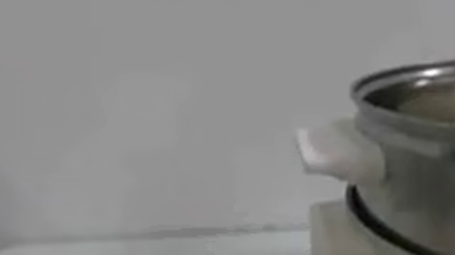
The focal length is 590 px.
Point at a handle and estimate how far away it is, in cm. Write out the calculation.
Position in the image: (339, 152)
Endpoints: (300, 151), (380, 151)
Apparent size = 380 − 300 = 80 px
True size ≈ 4.7 cm
Distance from the camera = focal length × true size ÷ apparent size = 590 × 4.7 ÷ 80 = 34.7 cm
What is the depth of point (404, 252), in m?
0.315
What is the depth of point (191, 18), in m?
0.640
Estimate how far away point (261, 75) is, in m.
0.663
